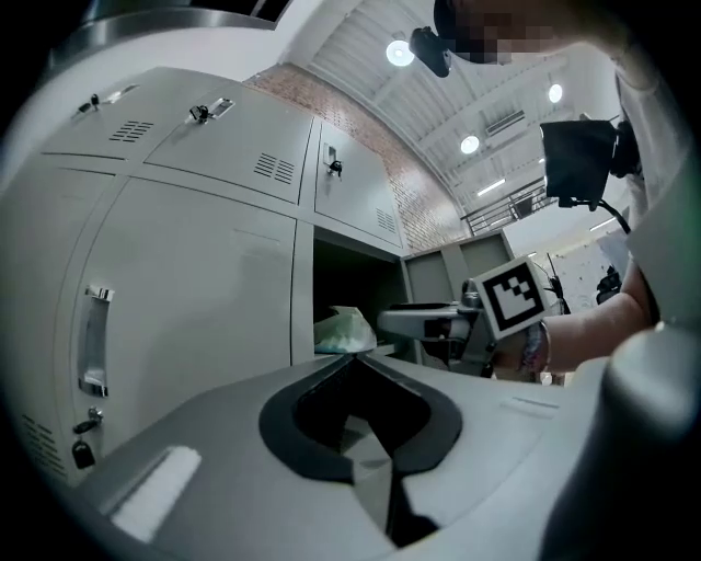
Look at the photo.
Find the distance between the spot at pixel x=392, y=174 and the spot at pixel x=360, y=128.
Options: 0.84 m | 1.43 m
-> 0.84 m
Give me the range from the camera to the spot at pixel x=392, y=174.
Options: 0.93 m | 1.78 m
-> 1.78 m
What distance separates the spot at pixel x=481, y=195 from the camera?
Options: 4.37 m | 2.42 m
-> 4.37 m
